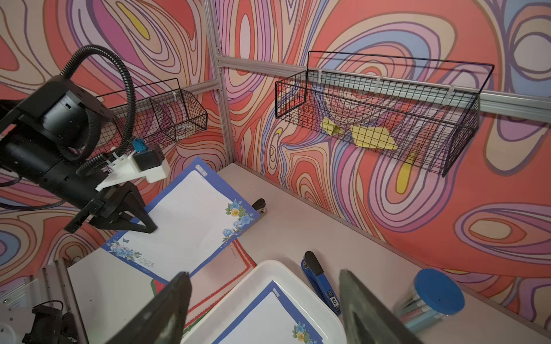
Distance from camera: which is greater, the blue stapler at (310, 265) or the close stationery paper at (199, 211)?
blue stapler

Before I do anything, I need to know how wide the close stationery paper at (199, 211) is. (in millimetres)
160

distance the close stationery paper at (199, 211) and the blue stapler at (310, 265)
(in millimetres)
353

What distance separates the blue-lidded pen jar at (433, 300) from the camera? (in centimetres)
32.9

